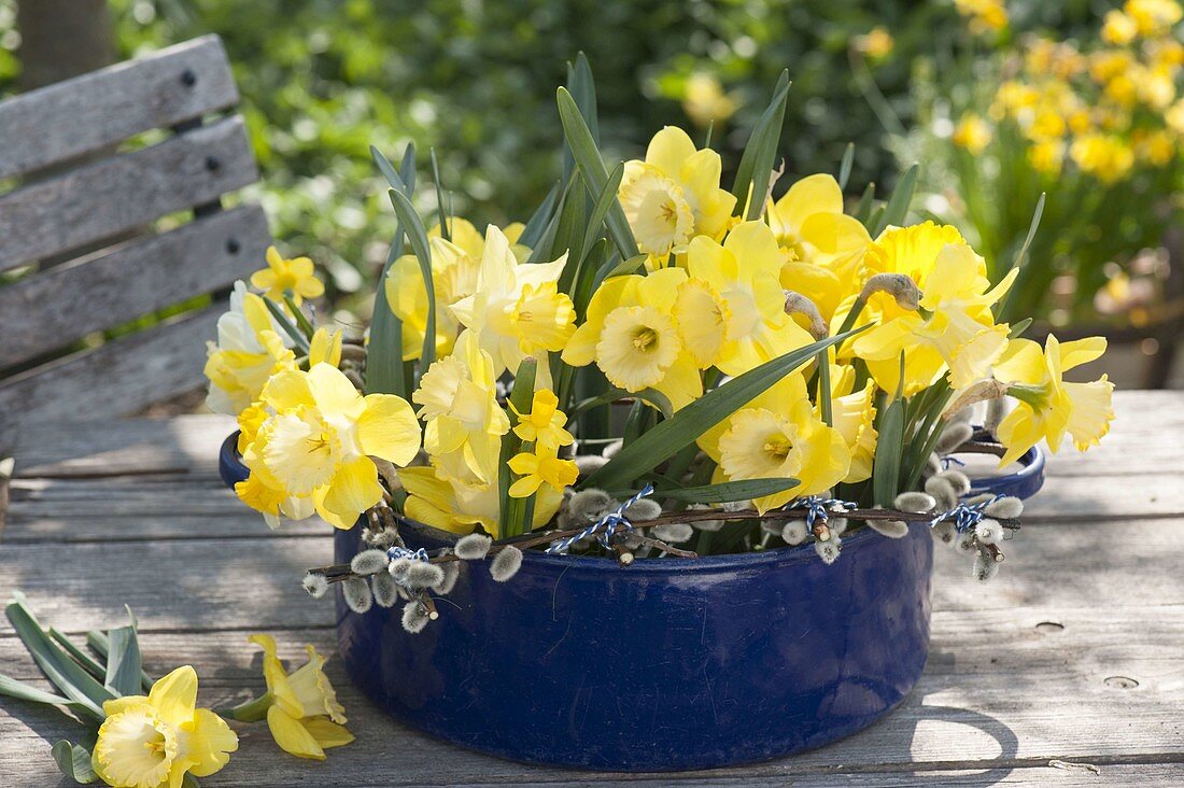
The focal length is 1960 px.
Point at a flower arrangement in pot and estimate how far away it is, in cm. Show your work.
Position in the image: (648, 449)
Edges: (236, 484), (1110, 413)
Size in the image = √((1110 - 236)² + (484 - 413)²) = 877 px
Real size ≈ 42.6 cm
Depth = focal length · real size / size in the image = 1960 · 42.6 / 877 = 95.2 cm
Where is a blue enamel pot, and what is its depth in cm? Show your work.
Position in the image: (648, 649)
Edges: (346, 661), (926, 644)
Size in the image = √((926 - 346)² + (661 - 644)²) = 580 px
Real size ≈ 28.7 cm
Depth = focal length · real size / size in the image = 1960 · 28.7 / 580 = 97.0 cm
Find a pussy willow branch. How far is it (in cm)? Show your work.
Position in the image: (664, 519)
Edges: (321, 566), (1014, 519)
Size in the image = √((1014 - 321)² + (566 - 519)²) = 695 px
Real size ≈ 33.4 cm
Depth = focal length · real size / size in the image = 1960 · 33.4 / 695 = 94.2 cm
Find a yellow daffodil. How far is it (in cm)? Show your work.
Position in the image: (328, 445)
Edges: (243, 461), (418, 423)
Size in the image = √((418 - 243)² + (461 - 423)²) = 179 px
Real size ≈ 8.2 cm
Depth = focal length · real size / size in the image = 1960 · 8.2 / 179 = 89.8 cm
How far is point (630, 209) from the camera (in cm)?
96.5
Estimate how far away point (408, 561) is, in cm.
91.7
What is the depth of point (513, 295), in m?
0.92
